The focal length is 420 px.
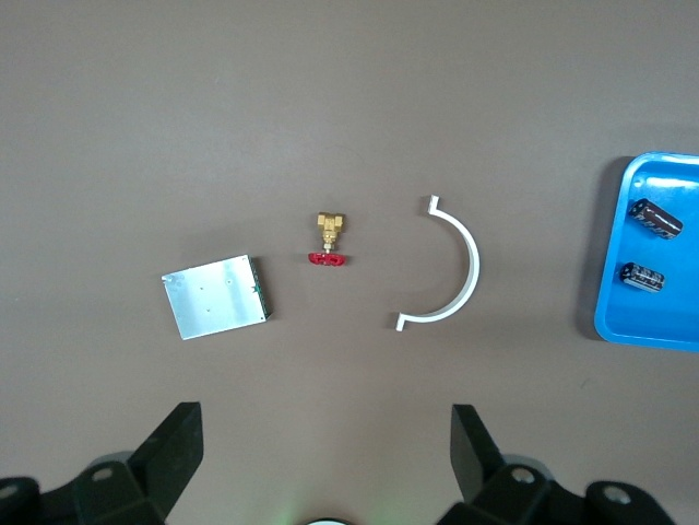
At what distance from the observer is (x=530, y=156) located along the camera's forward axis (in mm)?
586

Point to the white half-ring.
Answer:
(474, 263)

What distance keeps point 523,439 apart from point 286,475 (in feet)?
1.250

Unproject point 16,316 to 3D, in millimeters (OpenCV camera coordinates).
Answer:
(-526, 77, 656)

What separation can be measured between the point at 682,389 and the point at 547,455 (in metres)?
0.222

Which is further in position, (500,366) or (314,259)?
(500,366)

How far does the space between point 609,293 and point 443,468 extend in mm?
364

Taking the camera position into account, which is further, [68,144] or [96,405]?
[96,405]

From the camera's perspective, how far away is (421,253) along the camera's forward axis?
615 mm

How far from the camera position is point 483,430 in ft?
0.425

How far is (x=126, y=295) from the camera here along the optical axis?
64.4cm

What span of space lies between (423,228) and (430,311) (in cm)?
12.4

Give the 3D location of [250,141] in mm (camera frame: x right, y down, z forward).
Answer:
(-145, -178, 599)

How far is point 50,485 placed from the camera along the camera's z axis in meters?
0.702

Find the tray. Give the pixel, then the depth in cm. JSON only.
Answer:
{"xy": [654, 327], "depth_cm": 61.5}

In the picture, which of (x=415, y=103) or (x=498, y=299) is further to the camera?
(x=498, y=299)

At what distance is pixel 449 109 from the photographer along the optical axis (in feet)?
1.906

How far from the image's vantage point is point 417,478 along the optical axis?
0.674 m

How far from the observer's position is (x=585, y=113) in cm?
57.4

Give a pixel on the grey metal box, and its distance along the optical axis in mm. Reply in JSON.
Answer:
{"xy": [214, 295], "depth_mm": 599}
